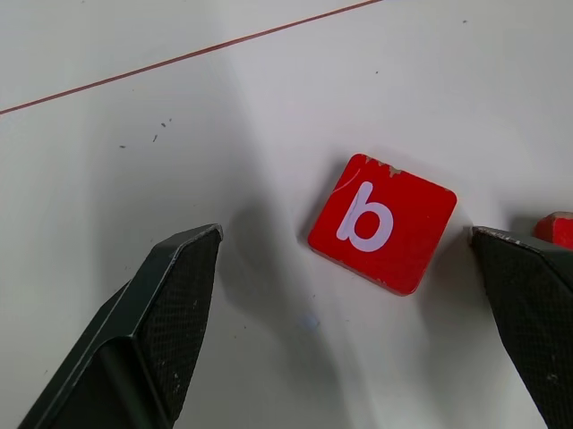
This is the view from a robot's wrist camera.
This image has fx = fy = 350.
<question>What depth does the camera see the surface at (226, 261) at?</question>
<answer>4.2 inches</answer>
<question>What depth does the camera see the surface at (372, 407) at?</question>
<answer>3.7 inches</answer>
<question>What depth does the camera see the worktop seen at (134, 134) at?</question>
<answer>5.0 inches</answer>
